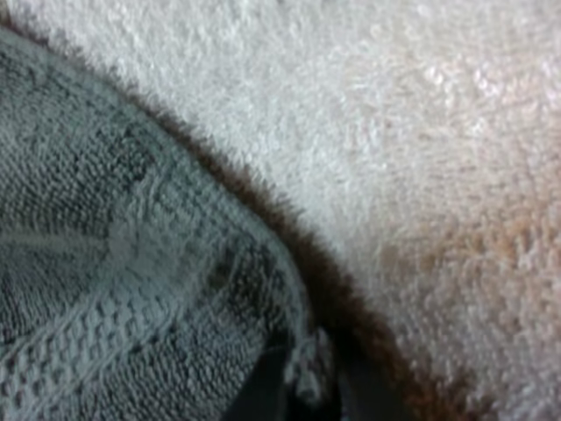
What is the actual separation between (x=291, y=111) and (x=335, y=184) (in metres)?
0.019

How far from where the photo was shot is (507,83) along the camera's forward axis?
0.314ft

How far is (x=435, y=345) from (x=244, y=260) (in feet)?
0.153

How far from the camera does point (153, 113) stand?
136mm

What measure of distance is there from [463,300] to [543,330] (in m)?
0.015

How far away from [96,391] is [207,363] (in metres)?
0.034

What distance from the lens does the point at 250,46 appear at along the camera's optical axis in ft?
0.394

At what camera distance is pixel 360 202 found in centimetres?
11.4

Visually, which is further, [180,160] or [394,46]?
[180,160]

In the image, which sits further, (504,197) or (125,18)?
(125,18)

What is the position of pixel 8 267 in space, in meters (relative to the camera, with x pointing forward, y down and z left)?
(0.154, 0.014, 0.079)

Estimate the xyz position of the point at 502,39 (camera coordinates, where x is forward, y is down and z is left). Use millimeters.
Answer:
(95, -32, -38)

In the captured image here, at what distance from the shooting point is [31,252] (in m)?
0.152

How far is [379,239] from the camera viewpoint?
0.114 meters

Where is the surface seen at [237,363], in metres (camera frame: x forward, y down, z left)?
(0.128, 0.035, 0.012)

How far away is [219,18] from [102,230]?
64mm

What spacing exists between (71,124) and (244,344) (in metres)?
0.076

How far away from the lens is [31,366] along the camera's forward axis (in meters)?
0.151

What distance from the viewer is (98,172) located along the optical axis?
0.472 feet

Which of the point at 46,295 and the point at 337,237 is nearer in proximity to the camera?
the point at 337,237

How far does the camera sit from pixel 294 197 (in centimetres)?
12.2
